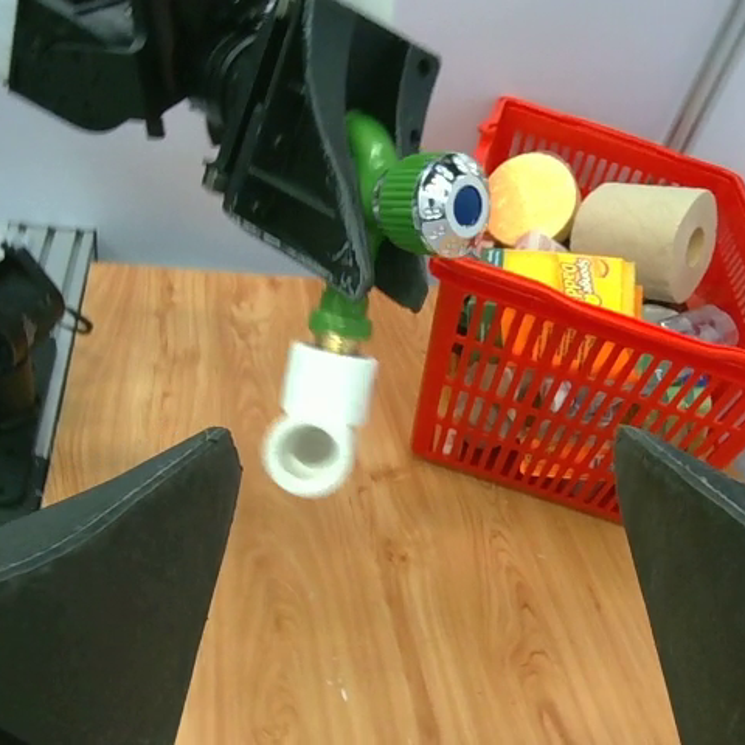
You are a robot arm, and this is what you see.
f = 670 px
| fingertip-to-white elbow fitting at (x=309, y=449) lateral offset | left by 46mm |
| forward distance from fingertips along the gripper's axis to the white elbow fitting at (x=309, y=449) | 73mm |
